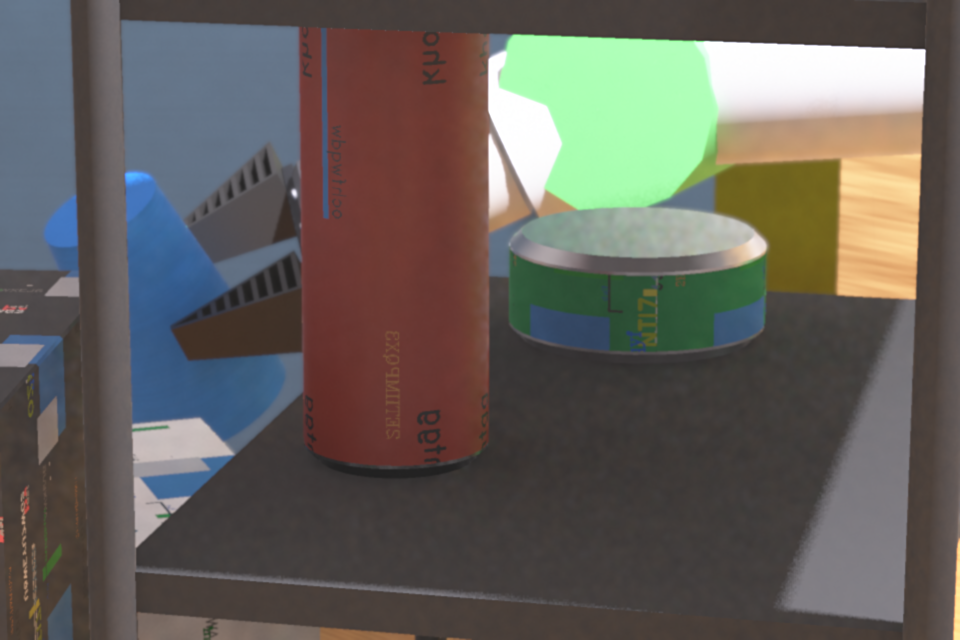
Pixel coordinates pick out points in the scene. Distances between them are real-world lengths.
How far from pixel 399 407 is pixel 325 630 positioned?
0.378 meters

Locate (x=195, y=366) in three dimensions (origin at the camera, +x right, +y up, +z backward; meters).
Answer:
(-0.126, -0.021, -1.334)

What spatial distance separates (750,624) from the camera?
0.737m

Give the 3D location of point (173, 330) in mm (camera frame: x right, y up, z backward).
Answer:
(-133, -5, -1313)

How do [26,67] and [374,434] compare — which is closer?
[374,434]

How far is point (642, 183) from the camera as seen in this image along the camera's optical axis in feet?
4.244

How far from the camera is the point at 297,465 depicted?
2.824 feet

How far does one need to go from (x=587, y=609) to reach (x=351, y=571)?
6.5 centimetres

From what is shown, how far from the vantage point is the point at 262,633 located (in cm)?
103.8

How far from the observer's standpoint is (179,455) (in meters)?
1.135

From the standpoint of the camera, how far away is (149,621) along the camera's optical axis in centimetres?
102.3

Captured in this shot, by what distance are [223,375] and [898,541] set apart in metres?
0.590

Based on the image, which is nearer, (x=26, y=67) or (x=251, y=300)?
(x=251, y=300)

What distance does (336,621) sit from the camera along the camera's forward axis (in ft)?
2.498

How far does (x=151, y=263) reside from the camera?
1.314m

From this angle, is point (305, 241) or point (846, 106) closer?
point (305, 241)

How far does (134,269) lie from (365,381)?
49.0 cm

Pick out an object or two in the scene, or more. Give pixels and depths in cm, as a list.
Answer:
- can (394, 249): 82.8 cm
